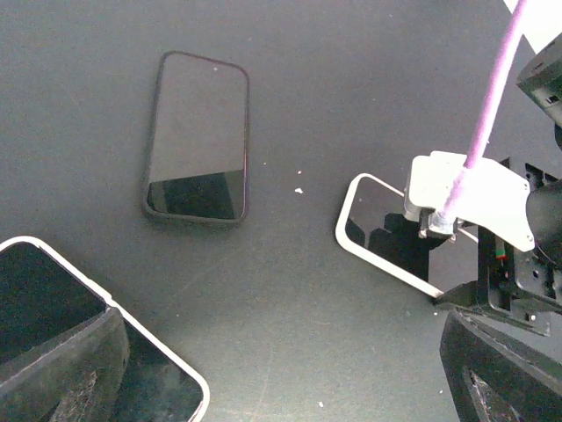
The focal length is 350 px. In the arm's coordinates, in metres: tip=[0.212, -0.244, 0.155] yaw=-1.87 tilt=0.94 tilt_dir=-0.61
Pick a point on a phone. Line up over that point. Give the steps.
Phone: at (196, 178)
Spot straight below the gripper: (197, 352)
Error right in the picture ≈ -0.016 m
Error up in the picture ≈ 0.117 m
Picture right, in the arm's axes = (cos(yaw), sin(yaw)) = (cos(-1.87), sin(-1.87)) = (-0.295, -0.956)
Picture up, in the arm's axes = (-sin(yaw), cos(yaw)) = (0.956, -0.295)
Move = error right × picture right + error up × picture up = -0.016 × (-0.295, -0.956) + 0.117 × (0.956, -0.295) = (0.117, -0.019) m
Target = tip + move = (0.212, -0.244) + (0.117, -0.019) = (0.329, -0.263) m
Length of the move = √(0.117² + (-0.019)²) = 0.119 m
Lined up before moving (within 0.02 m)? 0.119 ≥ 0.02, so no
